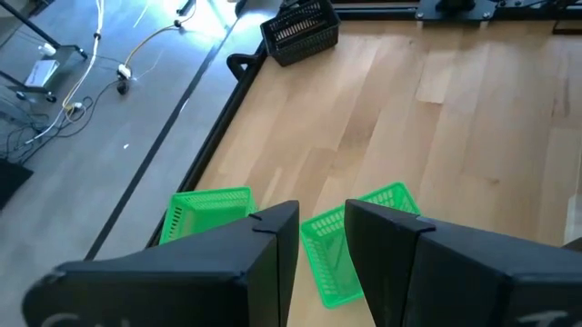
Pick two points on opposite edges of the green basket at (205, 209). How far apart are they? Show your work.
True size ≈ 15.8 cm
Edge pixels: (165, 220), (251, 194)
Apparent size = √((251 - 165)² + (220 - 194)²) = 90 px
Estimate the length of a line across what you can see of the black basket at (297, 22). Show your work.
True size ≈ 16.3 cm
Edge pixels: (267, 45), (336, 16)
Apparent size = √((336 - 267)² + (45 - 16)²) = 75 px
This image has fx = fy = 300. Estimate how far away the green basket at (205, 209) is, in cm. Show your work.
Distance = focal length × true size / apparent size = 300 × 15.8 / 90 = 52.7 cm
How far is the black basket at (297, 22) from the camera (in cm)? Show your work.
Distance = focal length × true size / apparent size = 300 × 16.3 / 75 = 65.2 cm
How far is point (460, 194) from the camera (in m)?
0.408
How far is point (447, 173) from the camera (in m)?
0.426
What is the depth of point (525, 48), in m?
0.473
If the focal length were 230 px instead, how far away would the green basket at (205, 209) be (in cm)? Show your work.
Distance = focal length × true size / apparent size = 230 × 15.8 / 90 = 40.4 cm
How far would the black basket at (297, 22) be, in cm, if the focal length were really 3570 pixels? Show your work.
Distance = focal length × true size / apparent size = 3570 × 16.3 / 75 = 775.9 cm
